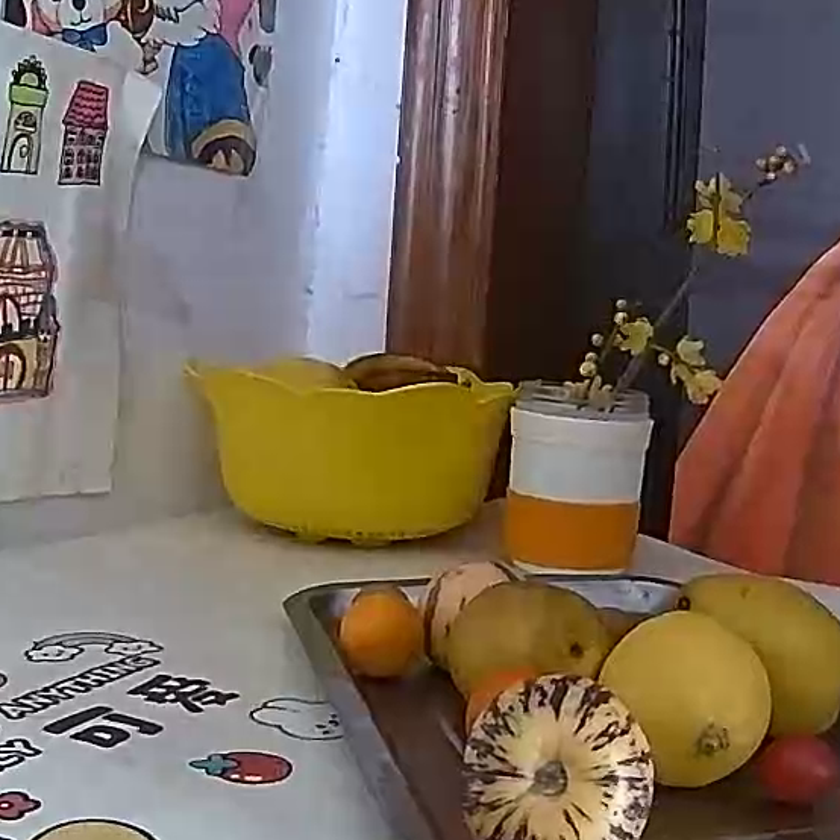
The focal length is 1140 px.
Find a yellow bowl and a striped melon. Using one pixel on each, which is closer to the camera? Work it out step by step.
Yellow bowl: pixel (351, 451), depth ≈ 62.3 cm
Striped melon: pixel (558, 774), depth ≈ 26.4 cm
Compare the depths: 26.4 < 62.3
Closer: striped melon
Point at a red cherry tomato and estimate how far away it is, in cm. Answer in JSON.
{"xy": [801, 766], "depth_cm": 32.8}
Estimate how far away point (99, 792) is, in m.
0.316
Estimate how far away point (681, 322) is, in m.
0.922
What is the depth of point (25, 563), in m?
0.562
